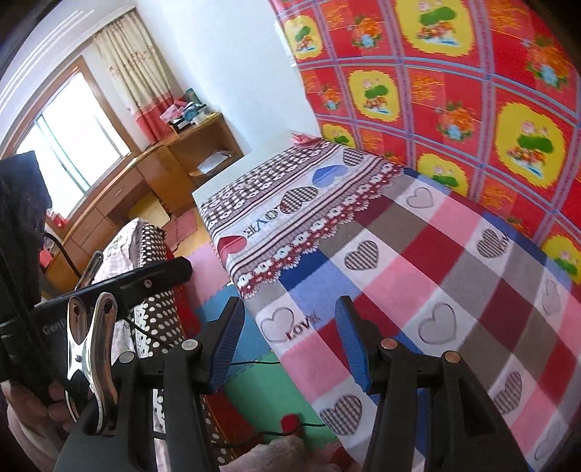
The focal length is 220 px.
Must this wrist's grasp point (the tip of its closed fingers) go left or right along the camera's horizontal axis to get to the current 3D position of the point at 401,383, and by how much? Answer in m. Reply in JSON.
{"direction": "right", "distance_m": 0.034}

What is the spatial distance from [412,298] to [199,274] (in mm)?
1505

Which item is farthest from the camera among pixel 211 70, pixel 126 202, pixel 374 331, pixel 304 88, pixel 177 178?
pixel 126 202

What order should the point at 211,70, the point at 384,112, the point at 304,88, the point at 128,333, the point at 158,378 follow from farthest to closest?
1. the point at 211,70
2. the point at 128,333
3. the point at 304,88
4. the point at 384,112
5. the point at 158,378

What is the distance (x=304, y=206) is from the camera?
1.358ft

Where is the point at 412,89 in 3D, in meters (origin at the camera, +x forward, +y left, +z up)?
(0.248, -0.189, 0.240)

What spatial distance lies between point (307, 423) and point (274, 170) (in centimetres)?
96.0

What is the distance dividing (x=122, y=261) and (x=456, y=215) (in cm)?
143.4

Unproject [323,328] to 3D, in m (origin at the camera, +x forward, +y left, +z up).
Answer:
(0.259, -0.040, -0.104)

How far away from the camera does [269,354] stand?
98.2cm

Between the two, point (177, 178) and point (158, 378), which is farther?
point (177, 178)

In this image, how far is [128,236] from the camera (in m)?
1.166

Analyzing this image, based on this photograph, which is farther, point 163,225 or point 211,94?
point 163,225

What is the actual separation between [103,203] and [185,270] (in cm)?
233.6

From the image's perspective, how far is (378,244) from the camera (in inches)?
12.03

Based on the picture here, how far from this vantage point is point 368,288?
0.890ft

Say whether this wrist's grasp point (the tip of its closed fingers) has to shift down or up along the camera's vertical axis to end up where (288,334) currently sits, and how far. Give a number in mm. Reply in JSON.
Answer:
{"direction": "down", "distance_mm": 78}

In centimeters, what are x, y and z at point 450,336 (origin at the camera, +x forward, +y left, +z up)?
(19.2, -18.1, -10.5)

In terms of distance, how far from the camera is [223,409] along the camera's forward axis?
73.7 cm

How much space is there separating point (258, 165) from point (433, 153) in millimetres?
443

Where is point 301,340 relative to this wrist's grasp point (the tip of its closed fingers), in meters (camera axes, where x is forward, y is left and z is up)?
(0.128, -0.012, -0.082)

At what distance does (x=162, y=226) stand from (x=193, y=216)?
48.0 centimetres

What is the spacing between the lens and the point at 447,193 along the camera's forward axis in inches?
12.14

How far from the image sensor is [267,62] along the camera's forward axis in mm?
488

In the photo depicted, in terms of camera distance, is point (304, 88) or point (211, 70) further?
point (211, 70)

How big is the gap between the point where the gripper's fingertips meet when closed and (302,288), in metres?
0.179

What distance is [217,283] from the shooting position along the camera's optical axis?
1397 mm
